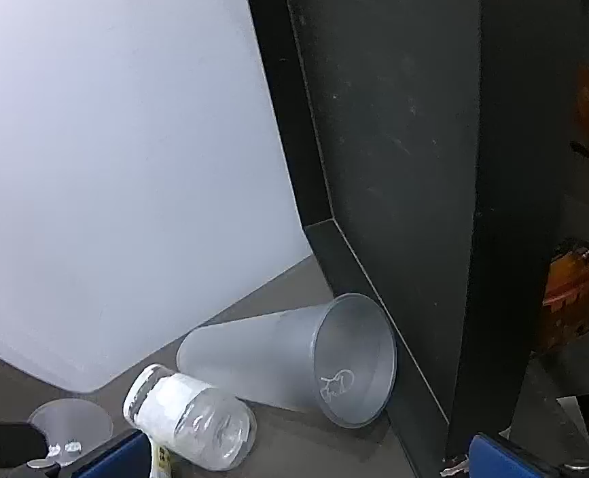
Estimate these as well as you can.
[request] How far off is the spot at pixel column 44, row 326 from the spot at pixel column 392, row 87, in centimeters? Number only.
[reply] 45.6
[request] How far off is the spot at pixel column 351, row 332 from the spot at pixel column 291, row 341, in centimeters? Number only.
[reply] 3.9
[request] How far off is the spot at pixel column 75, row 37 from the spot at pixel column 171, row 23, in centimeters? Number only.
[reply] 8.3
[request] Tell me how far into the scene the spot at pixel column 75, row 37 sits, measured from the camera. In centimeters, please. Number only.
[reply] 38.3
